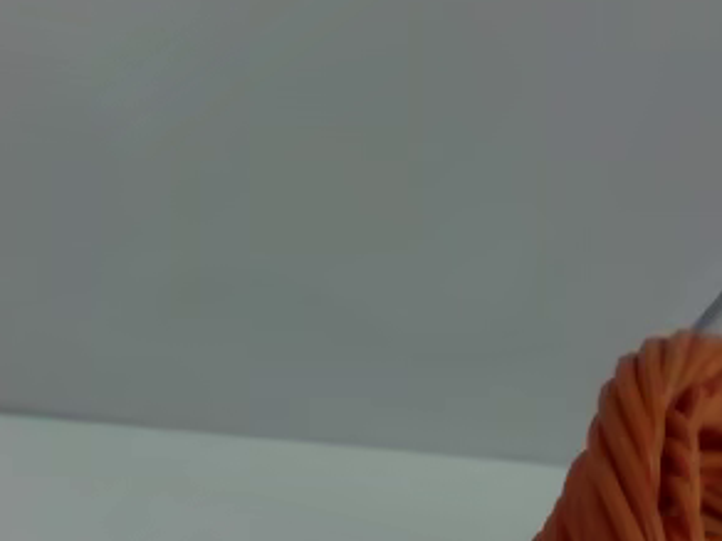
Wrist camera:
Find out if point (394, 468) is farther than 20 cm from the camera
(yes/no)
Yes.
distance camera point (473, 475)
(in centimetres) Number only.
45.4
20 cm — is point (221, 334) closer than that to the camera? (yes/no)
No.
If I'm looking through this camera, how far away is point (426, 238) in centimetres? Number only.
37.4
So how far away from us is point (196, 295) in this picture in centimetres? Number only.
37.1
